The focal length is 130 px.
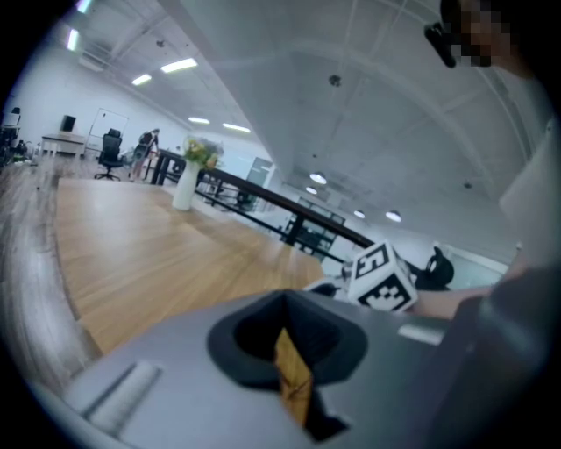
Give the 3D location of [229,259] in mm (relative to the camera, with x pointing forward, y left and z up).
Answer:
(390, 164, -109)

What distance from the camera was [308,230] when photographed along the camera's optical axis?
7459 mm

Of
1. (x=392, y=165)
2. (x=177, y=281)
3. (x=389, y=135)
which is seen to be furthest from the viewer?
(x=392, y=165)

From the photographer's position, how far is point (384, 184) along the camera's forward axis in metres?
3.923

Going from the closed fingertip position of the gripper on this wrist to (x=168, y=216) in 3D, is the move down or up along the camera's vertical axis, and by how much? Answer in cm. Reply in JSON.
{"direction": "up", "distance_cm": 8.6}

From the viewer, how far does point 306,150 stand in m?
4.258

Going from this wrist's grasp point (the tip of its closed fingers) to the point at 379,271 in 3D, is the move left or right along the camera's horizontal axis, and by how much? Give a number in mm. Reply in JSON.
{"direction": "right", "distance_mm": 101}

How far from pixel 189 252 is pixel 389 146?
4299 millimetres

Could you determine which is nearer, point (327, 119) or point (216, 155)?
point (216, 155)

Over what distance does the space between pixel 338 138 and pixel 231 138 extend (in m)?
4.275

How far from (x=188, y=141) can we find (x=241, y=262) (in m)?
0.565

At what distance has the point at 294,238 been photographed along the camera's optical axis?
2.968ft

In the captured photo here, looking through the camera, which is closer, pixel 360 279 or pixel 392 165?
pixel 360 279

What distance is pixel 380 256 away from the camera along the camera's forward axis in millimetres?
143

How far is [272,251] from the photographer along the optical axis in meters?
0.609

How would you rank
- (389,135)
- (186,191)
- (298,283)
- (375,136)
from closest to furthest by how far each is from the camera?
1. (298,283)
2. (186,191)
3. (389,135)
4. (375,136)

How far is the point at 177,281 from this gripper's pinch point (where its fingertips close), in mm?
253

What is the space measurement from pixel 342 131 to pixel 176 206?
4.009 meters

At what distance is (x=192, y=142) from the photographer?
0.461 metres

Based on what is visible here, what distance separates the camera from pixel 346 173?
4475 millimetres

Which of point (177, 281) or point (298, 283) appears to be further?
point (298, 283)

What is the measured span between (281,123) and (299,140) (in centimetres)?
130.3

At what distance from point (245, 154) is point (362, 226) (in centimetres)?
647.0

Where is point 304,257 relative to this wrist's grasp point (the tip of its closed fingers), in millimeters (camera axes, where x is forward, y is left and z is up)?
(614, -122, -134)

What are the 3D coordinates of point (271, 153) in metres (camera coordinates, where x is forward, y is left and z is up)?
(3.587, 0.300, 2.096)

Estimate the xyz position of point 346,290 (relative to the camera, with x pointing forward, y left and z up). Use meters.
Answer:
(0.174, -0.098, -0.100)

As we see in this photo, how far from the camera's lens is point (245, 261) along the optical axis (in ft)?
1.375
